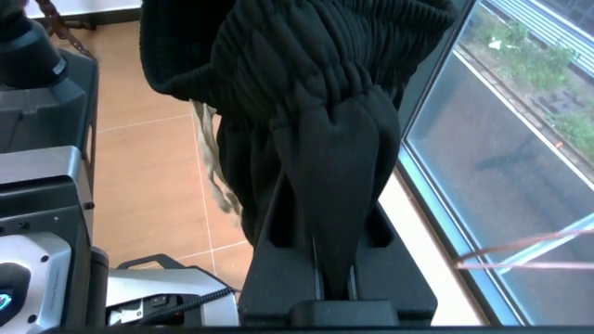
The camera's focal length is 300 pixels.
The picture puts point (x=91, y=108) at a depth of 47 centimetres.
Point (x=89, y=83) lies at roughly 48 centimetres from the camera.
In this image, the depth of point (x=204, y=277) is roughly 95 centimetres.
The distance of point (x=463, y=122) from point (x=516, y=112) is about 24 centimetres.
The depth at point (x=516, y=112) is 96 centimetres.
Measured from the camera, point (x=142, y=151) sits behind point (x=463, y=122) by 34 centimetres.
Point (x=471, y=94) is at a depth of 111 centimetres.
